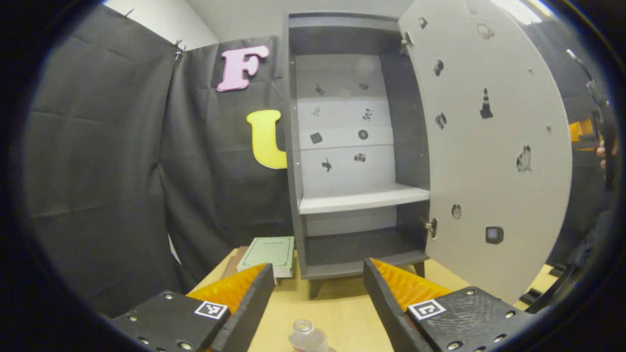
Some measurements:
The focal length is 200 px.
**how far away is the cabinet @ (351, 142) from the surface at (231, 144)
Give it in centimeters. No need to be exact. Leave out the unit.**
58

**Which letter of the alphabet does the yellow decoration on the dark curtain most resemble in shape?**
The letter U

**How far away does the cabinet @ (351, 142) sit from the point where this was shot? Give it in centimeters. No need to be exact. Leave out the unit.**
76

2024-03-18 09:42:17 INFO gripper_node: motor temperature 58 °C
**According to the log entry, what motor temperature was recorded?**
58 °C

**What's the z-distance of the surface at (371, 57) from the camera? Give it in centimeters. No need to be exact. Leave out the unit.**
73

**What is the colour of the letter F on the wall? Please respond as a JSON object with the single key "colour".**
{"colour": "pink"}

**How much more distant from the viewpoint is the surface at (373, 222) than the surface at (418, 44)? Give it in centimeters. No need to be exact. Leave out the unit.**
37

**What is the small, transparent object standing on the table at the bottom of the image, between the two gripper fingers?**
A clear bottle

